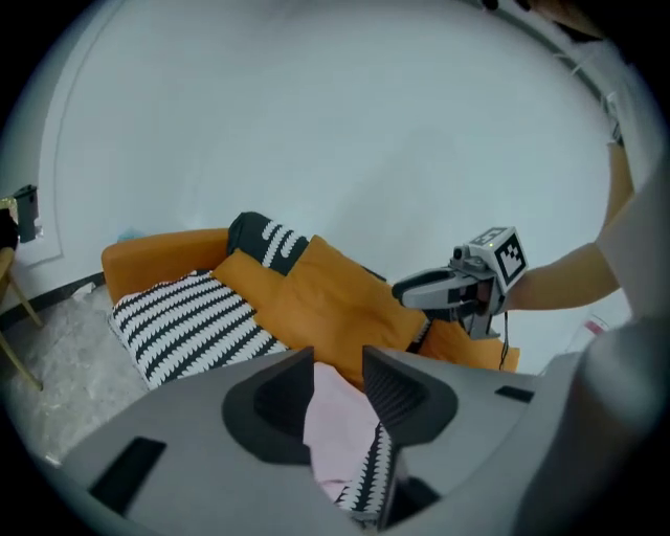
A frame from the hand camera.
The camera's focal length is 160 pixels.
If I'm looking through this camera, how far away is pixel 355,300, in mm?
497mm

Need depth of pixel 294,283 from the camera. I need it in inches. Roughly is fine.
21in

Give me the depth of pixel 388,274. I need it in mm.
646mm

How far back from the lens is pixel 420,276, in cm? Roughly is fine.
25cm

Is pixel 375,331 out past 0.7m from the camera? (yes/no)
no

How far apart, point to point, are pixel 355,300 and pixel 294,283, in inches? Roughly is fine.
8in

